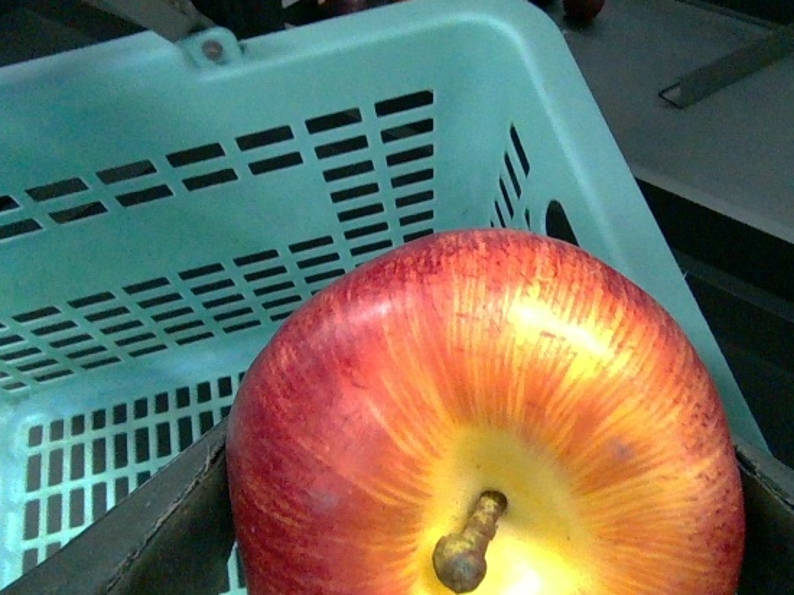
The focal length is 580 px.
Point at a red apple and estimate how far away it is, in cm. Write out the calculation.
Position in the image: (487, 448)
Endpoints: (230, 439), (729, 439)
Size in pixels = 729 - 230 = 499 px
Actual size ≈ 6.7 cm
Depth = focal length * actual size / size in pixels = 580 * 6.7 / 499 = 7.8 cm
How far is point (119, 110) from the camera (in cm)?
21.1
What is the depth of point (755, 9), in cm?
109.7
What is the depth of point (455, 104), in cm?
24.7
